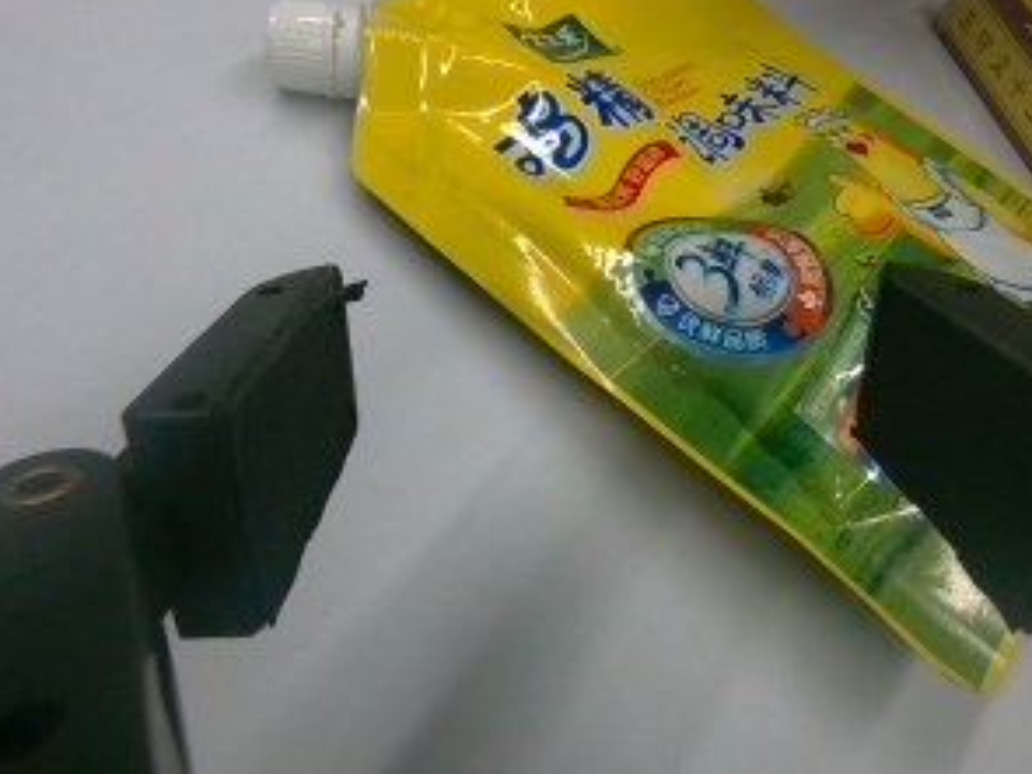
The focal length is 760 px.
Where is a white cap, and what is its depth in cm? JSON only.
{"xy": [316, 29], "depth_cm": 16.8}
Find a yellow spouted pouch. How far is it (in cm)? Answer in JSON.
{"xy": [666, 176], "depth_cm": 17.2}
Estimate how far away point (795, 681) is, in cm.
13.4
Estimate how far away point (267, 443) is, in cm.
7.9
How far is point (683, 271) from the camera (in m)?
0.150
